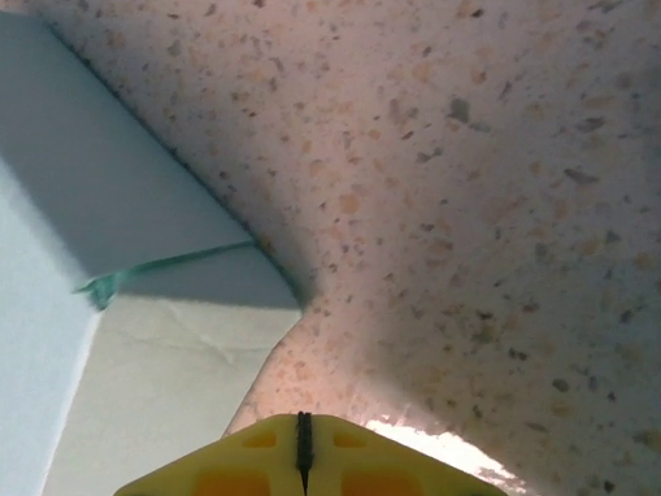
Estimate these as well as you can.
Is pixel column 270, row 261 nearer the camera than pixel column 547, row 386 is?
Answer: No.
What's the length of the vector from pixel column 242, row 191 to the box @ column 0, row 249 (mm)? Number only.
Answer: 50
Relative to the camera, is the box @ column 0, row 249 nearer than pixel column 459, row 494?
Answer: No.
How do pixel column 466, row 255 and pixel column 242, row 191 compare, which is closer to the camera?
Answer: pixel column 466, row 255
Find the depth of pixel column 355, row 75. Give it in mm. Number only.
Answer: 94
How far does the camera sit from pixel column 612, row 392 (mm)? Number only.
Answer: 80
